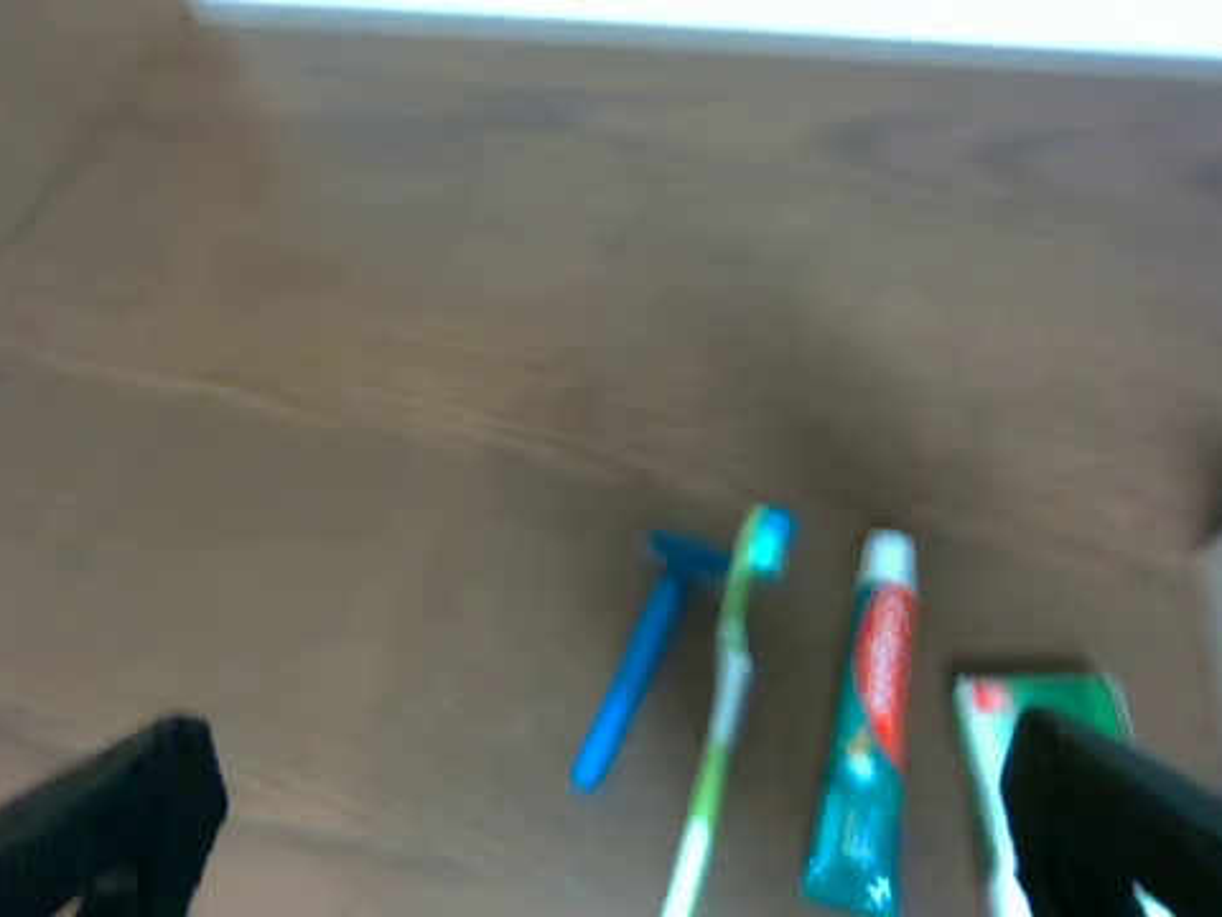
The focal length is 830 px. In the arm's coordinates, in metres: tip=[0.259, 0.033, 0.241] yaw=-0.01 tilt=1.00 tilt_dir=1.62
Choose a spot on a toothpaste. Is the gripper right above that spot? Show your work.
Toothpaste: at (854, 864)
Going straight down, the gripper lands at: (653, 890)
Error right in the image ≈ 0.074 m
Error up in the image ≈ 0.007 m
Image right, in the arm's axes = (cos(yaw), sin(yaw)) = (cos(-0.01), sin(-0.01)) = (1.000, -0.010)
Image up, in the arm's axes = (-sin(yaw), cos(yaw)) = (0.010, 1.000)
Move = error right * image right + error up * image up = 0.074 * (1.000, -0.010) + 0.007 * (0.010, 1.000) = (0.074, 0.006) m
Target = tip + move = (0.259, 0.033) + (0.074, 0.006) = (0.333, 0.039) m
Distance to move = sqrt(0.074^2 + 0.006^2) = 0.074 m
Lined up (within 0.02 m)? 0.074 >= 0.02, so no
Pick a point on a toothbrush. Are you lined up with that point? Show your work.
Toothbrush: at (770, 523)
Going straight down, the gripper lands at: (653, 890)
Error right in the image ≈ 0.058 m
Error up in the image ≈ 0.146 m
Image right, in the arm's axes = (cos(yaw), sin(yaw)) = (cos(-0.01), sin(-0.01)) = (1.000, -0.010)
Image up, in the arm's axes = (-sin(yaw), cos(yaw)) = (0.010, 1.000)
Move = error right * image right + error up * image up = 0.058 * (1.000, -0.010) + 0.146 * (0.010, 1.000) = (0.059, 0.145) m
Target = tip + move = (0.259, 0.033) + (0.059, 0.145) = (0.318, 0.178) m
Distance to move = sqrt(0.059^2 + 0.145^2) = 0.157 m
Lined up (within 0.02 m)? 0.157 >= 0.02, so no
